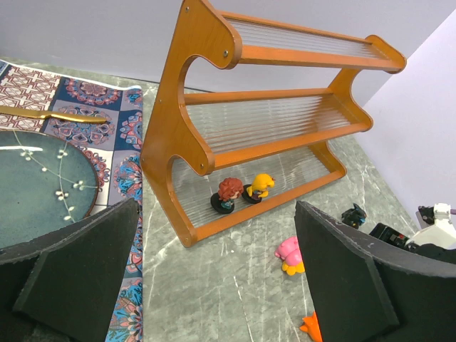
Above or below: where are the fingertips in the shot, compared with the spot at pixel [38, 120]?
below
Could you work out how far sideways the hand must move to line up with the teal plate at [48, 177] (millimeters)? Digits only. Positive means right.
-269
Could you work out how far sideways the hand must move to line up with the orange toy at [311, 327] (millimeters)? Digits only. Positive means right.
135
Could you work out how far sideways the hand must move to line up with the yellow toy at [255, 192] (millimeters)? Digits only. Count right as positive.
57
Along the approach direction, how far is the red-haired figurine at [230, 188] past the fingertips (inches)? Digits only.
7.8
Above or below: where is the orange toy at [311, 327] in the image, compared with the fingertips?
below
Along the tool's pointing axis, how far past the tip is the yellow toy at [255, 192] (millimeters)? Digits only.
228
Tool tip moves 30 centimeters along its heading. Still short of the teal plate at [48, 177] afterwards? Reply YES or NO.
NO
